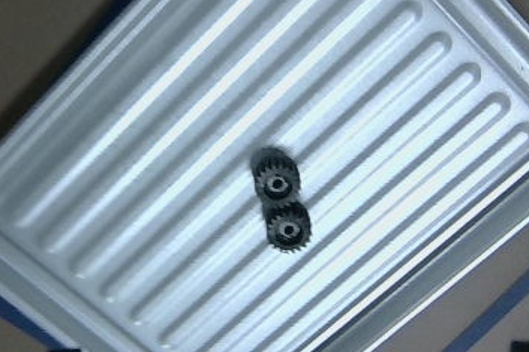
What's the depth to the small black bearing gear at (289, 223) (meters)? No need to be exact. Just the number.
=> 0.33
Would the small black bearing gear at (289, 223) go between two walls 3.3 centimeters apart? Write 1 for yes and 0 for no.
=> 1
